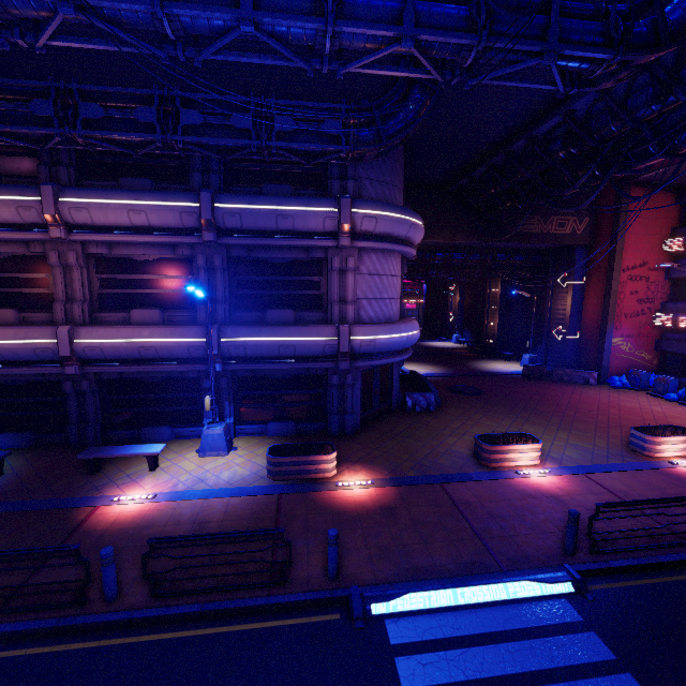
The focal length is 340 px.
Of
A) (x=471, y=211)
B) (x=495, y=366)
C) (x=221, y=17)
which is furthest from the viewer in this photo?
(x=495, y=366)

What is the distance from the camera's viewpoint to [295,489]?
1045 centimetres

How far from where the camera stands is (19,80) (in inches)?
341

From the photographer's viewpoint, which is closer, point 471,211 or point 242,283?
point 242,283

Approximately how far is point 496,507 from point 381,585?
4.42m

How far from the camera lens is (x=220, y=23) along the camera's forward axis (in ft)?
17.6

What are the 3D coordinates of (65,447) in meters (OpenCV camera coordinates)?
(-10.63, 4.01, 13.16)

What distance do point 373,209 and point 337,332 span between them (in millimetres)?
4780

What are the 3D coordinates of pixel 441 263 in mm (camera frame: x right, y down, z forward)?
(7573, -6166, 26484)

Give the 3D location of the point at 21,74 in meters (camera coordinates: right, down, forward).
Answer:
(-10.12, -8.46, 10.81)

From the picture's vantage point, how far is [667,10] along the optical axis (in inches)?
243

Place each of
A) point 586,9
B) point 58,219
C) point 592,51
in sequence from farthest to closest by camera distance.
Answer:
1. point 58,219
2. point 586,9
3. point 592,51

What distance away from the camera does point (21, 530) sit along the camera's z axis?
28.3 ft

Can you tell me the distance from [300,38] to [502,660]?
11.0m

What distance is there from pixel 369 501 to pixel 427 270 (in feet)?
67.6

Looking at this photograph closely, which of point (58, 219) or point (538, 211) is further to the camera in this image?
point (538, 211)

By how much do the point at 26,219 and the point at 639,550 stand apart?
1995 centimetres

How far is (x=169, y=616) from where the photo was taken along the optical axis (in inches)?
253

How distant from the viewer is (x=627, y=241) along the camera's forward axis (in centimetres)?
2162

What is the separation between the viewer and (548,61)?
5832mm

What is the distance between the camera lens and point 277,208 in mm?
12172

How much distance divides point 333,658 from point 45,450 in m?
13.2

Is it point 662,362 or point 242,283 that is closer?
point 242,283
